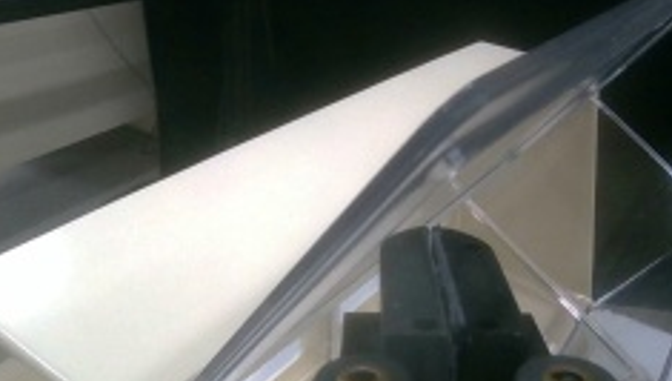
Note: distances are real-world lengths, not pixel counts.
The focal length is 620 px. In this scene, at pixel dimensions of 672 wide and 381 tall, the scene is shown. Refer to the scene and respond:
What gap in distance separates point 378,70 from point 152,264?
1.008 meters

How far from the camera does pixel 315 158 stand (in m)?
0.194

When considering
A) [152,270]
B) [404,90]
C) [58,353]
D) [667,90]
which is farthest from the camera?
[667,90]

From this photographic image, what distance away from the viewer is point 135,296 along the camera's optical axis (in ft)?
0.440

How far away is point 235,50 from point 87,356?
1339 millimetres

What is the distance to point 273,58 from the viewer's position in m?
1.331

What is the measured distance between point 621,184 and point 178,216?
0.221 metres

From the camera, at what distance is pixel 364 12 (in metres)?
1.106

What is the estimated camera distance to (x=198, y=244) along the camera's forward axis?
15.2 cm

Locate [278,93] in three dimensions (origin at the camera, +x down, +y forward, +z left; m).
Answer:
(-0.205, 1.351, 0.120)

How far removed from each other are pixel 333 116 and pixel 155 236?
0.295 ft

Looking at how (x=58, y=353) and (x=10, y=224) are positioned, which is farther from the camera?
(x=10, y=224)

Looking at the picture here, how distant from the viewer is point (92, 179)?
1996 millimetres

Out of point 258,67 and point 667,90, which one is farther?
point 258,67

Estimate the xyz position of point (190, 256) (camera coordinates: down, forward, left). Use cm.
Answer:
(1.6, 14.8, 3.4)

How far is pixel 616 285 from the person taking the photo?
1.005ft

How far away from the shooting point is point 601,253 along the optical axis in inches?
12.39

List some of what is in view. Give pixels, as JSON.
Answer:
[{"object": "tilted top lid", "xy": [564, 70]}]
